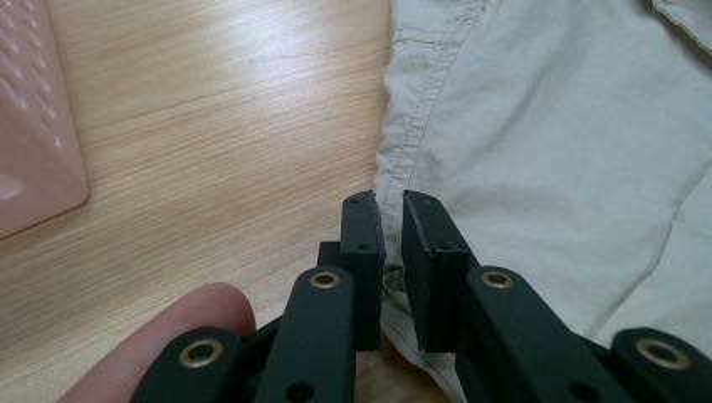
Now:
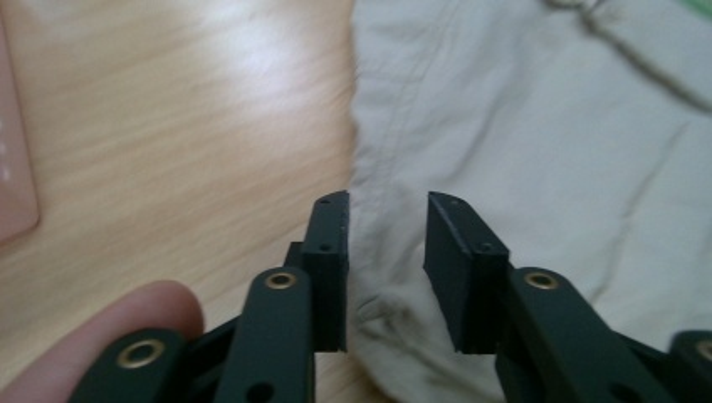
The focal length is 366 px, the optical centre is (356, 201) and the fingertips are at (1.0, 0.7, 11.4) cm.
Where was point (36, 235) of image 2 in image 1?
[84, 212]
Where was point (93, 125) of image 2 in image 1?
[141, 94]
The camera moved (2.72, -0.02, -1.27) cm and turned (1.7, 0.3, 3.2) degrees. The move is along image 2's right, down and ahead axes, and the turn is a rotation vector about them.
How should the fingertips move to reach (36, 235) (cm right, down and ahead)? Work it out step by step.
In image 1: (84, 212)
Lens distortion: small
Without the rotation = (84, 212) rotated by (-1.7, -0.3, -3.2) degrees = (82, 238)
Shift in x = 82 − 36 = 46 px
Pixels from centre = 82 − 356 = -274 px
Depth = (focal length × move right − pixels from centre × move ahead) ÷ shift = (366 × 2.72 − (-274) × (-1.27)) ÷ 46 = (995.52 − 347.98) ÷ 46 = 647.54 ÷ 46 = 14.1 cm
Right of the camera ≈ -12.5 cm
Down from the camera ≈ 1.3 cm
From the fingertips = (right, down, depth) − fingertips = (-12.5, 1.3, 14.1) − (1.0, 0.7, 11.4) = (-13.5, 0.6, 2.7) cm
Between the fingers? no
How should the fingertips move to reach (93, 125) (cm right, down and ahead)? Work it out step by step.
In image 1: (141, 94)
Lens distortion: small
Without the rotation = (141, 94) rotated by (-1.7, -0.3, -3.2) degrees = (135, 117)
Shift in x = 135 − 93 = 42 px
Pixels from centre = 135 − 356 = -221 px
Depth = (focal length × move right − pixels from centre × move ahead) ÷ shift = (366 × 2.72 − (-221) × (-1.27)) ÷ 42 = (995.52 − 280.67) ÷ 42 = 714.85 ÷ 42 = 17.0 cm
Right of the camera ≈ -12.4 cm
Down from the camera ≈ -3.6 cm
From the fingertips = (right, down, depth) − fingertips = (-12.4, -3.6, 17.0) − (1.0, 0.7, 11.4) = (-13.4, -4.3, 5.6) cm
Between the fingers? no
